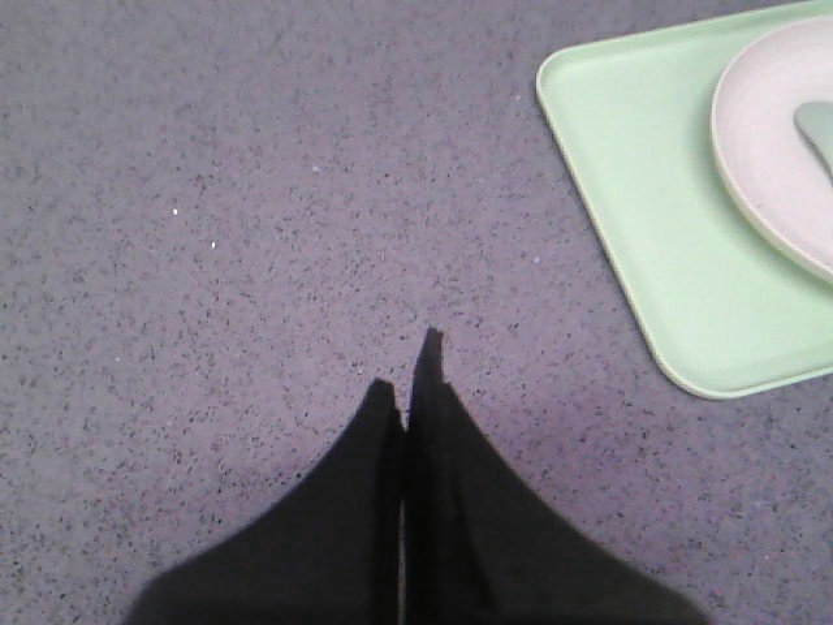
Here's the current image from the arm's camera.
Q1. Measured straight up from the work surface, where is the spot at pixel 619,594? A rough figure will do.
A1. 0.27 m.

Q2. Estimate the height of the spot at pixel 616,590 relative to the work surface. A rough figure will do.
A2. 0.27 m.

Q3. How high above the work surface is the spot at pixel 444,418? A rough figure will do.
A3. 0.24 m.

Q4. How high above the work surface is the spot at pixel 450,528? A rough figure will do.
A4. 0.26 m.

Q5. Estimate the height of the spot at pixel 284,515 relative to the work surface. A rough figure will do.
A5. 0.26 m.

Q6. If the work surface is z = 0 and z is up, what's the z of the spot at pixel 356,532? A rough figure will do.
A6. 0.26 m.

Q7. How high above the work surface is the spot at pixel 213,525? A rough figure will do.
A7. 0.00 m.

